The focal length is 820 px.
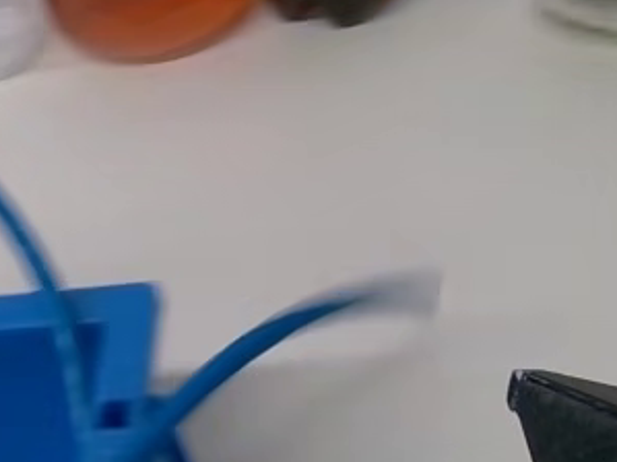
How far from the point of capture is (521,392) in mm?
107

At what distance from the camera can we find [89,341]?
6.73 inches

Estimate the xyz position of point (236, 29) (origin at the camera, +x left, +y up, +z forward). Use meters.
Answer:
(0.036, 0.096, 0.408)

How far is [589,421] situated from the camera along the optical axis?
3.53 inches

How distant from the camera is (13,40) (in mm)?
393

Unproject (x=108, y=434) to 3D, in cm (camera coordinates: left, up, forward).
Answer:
(3.8, -3.9, 15.0)

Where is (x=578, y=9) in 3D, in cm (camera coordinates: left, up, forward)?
(-10.6, 8.7, 36.0)

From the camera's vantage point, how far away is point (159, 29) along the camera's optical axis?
1.266 feet

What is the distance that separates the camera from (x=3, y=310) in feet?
0.573

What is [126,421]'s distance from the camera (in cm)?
15.4

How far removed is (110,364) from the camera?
0.161m

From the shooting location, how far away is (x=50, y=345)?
0.174 m
